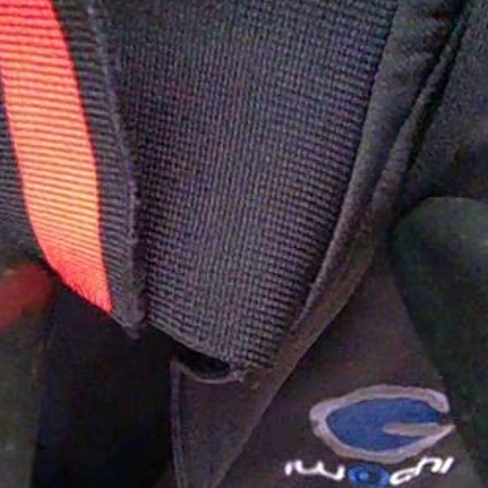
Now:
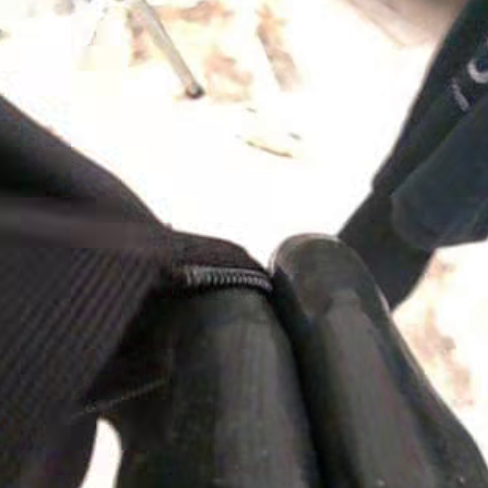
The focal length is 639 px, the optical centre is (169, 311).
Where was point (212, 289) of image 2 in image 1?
moved
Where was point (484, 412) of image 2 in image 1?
out of view
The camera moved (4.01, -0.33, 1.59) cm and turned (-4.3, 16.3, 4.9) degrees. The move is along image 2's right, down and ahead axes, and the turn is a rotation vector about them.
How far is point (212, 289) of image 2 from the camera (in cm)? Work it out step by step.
In image 1: it moved, so can't triangulate
Estimated depth ≈ 7.2 cm
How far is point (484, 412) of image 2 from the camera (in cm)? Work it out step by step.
In image 1: out of view, so can't triangulate
Estimated depth ≈ 88.6 cm
